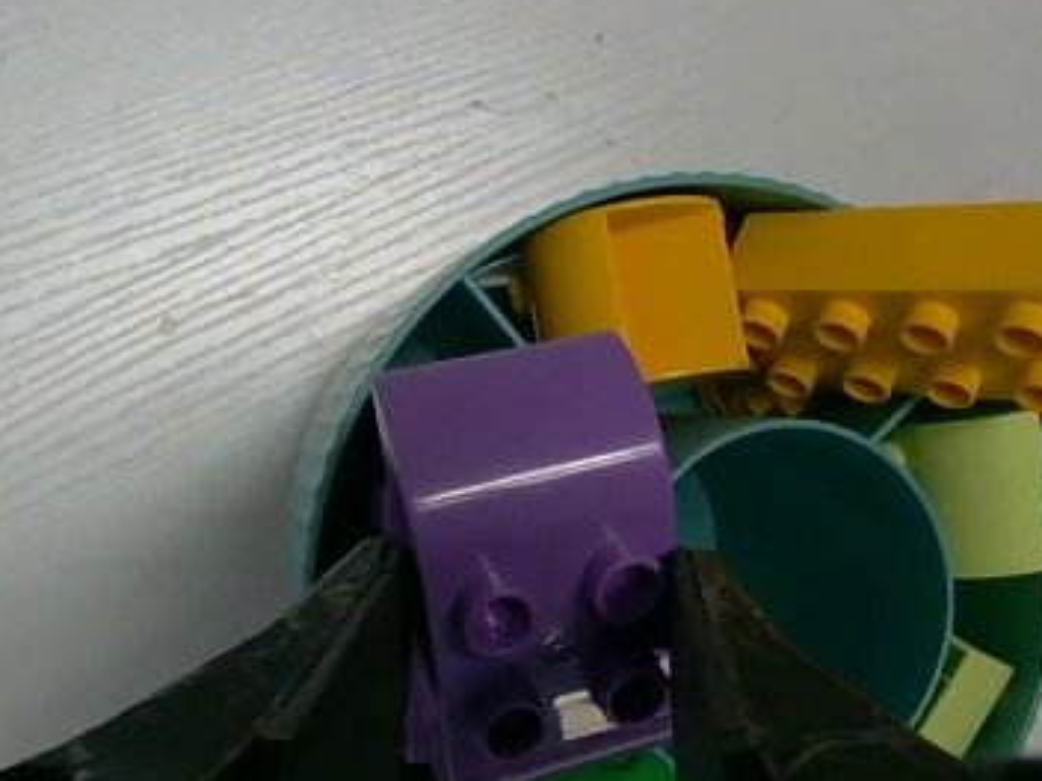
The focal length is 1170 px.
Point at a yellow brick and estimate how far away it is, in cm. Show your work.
Pixel: (957, 306)
Edges: (921, 207), (929, 399)
Size in pixels = √((929 - 921)² + (399 - 207)²) = 192 px
True size ≈ 3.4 cm
Depth = focal length × true size / size in pixels = 1170 × 3.4 / 192 = 20.7 cm
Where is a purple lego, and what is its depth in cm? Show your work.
Pixel: (525, 454)
Edges: (513, 349), (556, 770)
Size in pixels = √((556 - 513)² + (770 - 349)²) = 423 px
True size ≈ 5.3 cm
Depth = focal length × true size / size in pixels = 1170 × 5.3 / 423 = 14.7 cm
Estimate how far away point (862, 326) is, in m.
0.202
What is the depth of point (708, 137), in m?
0.308
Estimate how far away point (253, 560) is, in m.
0.275
